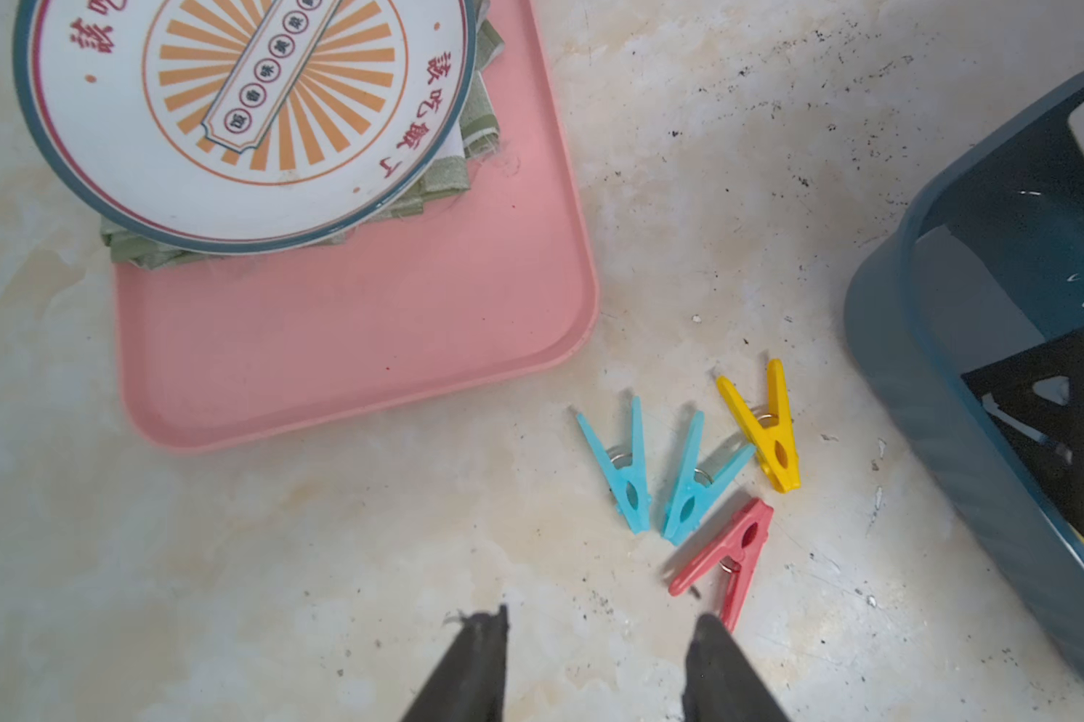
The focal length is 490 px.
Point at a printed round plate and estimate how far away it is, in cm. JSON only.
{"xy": [245, 36], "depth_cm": 23.7}
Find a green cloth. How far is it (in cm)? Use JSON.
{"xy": [443, 181], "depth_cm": 23.2}
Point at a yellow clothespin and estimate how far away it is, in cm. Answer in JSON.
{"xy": [773, 439], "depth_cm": 21.5}
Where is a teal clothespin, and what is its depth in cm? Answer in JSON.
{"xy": [628, 478], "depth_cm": 21.1}
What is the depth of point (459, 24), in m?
0.229
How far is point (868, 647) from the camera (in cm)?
21.1
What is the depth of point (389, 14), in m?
0.243
